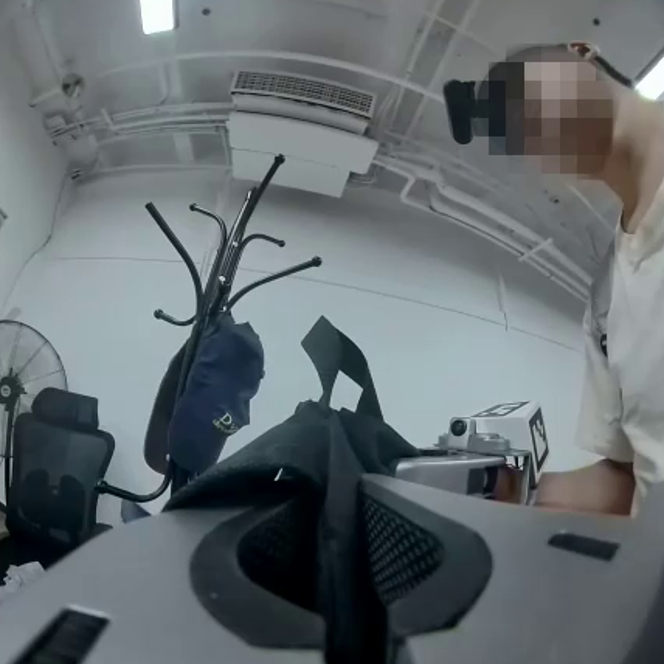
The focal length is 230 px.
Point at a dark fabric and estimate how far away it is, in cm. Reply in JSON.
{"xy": [225, 374], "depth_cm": 35.8}
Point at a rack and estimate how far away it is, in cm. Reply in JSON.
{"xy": [216, 300], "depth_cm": 40.1}
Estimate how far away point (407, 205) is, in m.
1.963
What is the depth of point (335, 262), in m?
1.627
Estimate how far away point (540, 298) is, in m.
2.132
